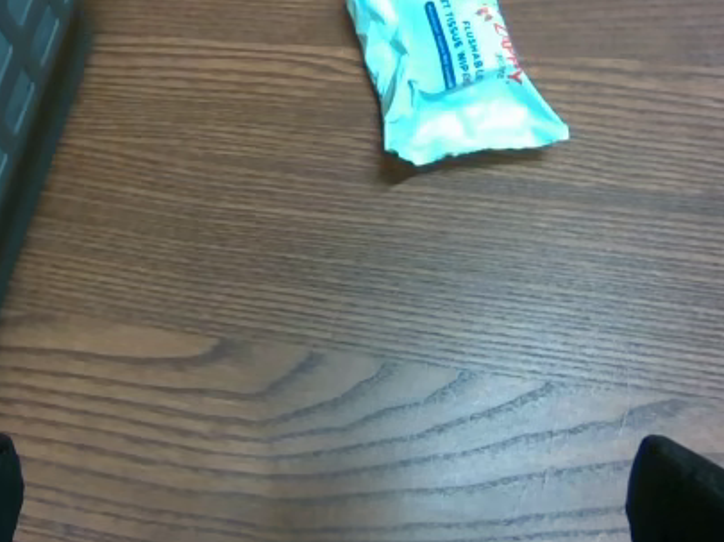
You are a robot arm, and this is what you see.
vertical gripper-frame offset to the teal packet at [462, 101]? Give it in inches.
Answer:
1.0 inches up
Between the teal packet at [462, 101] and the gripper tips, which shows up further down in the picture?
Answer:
the gripper tips
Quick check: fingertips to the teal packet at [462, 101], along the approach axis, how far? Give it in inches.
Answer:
about 7.3 inches
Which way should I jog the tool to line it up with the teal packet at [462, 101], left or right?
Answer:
right
